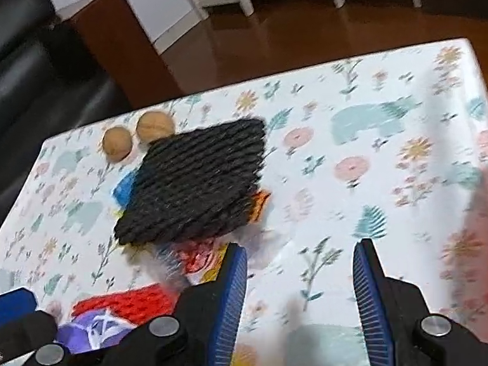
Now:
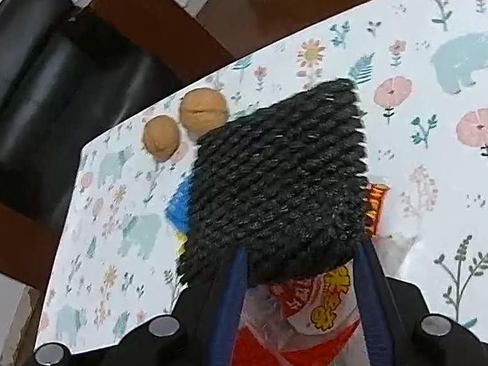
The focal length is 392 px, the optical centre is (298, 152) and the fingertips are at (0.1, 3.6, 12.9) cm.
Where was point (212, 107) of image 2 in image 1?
[163, 126]
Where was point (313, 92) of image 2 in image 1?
[236, 123]
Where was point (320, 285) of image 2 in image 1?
[214, 256]
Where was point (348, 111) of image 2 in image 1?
[255, 138]
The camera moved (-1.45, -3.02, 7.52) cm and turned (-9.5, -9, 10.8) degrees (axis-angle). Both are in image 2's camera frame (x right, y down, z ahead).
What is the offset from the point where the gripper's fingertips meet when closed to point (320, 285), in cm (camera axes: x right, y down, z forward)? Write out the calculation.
In image 1: (214, 256)
Lens distortion: small
Corrected for the turn = (214, 256) rotated by (9.5, 9, -10.8) degrees = (292, 195)
Disparity in y = 195 - 285 = -90 px
Pixels from centre = 195 - 152 = 43 px
Depth = (focal length × move down - pixels from centre × move ahead) / disparity = (392 × (-3.02) - 43 × 7.52) / (-90) = (-1183.84 - 323.36) / (-90) = -1507.2 / (-90) = 16.7 cm
Right of the camera ≈ 1.0 cm
Down from the camera ≈ 5.9 cm
Offset = (right, down, depth) - fingertips = (1.0, 5.9, 16.7) - (0.1, 3.6, 12.9) = (0.9, 2.3, 3.8) cm
If I closed now, would that point be between the fingertips? no
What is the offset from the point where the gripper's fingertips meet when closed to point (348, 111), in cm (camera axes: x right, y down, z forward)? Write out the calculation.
In image 1: (255, 138)
Lens distortion: small
Corrected for the turn = (255, 138) rotated by (9.5, 9, -10.8) degrees = (308, 75)
Disparity in x = 308 - 348 = -40 px
Pixels from centre = 308 - 298 = 10 px
Depth = (focal length × move right - pixels from centre × move ahead) / disparity = (392 × (-1.45) - 10 × 7.52) / (-40) = (-568.4 - 75.2) / (-40) = -643.6 / (-40) = 16.1 cm
Right of the camera = (x - centre x) × depth / focal length = (348 - 298) × 16.1 / 392 = 2.1 cm
Down from the camera = (y - centre y) × depth / focal length = (111 - 152) × 16.1 / 392 = -1.7 cm
Offset = (right, down, depth) - fingertips = (2.1, -1.7, 16.1) - (0.1, 3.6, 12.9) = (2.0, -5.3, 3.2) cm
If I closed now, would that point be between the fingertips? no
